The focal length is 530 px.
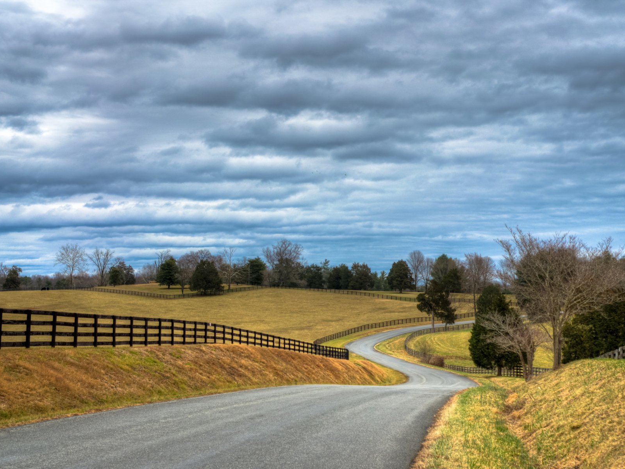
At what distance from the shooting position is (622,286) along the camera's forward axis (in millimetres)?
35661

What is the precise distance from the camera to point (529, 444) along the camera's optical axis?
1269 cm

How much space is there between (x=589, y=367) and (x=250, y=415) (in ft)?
40.1

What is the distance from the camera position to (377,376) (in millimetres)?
45270

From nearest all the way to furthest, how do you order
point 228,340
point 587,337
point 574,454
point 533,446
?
point 574,454 → point 533,446 → point 228,340 → point 587,337

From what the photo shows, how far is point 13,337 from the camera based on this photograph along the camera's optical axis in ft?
125

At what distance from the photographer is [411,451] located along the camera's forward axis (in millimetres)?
10558

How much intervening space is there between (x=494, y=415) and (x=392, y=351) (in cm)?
5751

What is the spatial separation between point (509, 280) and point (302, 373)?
15.4 m

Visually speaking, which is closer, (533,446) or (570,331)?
(533,446)

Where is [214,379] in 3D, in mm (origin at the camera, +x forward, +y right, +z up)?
(23341, -4297, -6372)

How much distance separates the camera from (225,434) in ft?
36.9

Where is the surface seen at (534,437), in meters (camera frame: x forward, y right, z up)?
(13.04, 5.59, -5.12)

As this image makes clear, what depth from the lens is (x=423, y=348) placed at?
237 ft

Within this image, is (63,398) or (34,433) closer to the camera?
(34,433)

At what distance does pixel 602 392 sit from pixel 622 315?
92.7 ft

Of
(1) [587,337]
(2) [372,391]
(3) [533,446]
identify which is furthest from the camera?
(1) [587,337]

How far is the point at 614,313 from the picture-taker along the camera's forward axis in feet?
124

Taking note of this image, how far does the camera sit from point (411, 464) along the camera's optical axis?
944 cm

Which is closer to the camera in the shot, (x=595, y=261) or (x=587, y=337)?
(x=595, y=261)

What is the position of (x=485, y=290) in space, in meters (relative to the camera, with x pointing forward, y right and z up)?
(78.10, 25.96, -8.42)

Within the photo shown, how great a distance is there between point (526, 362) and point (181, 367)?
4988 centimetres

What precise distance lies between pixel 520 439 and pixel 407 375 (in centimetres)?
4105
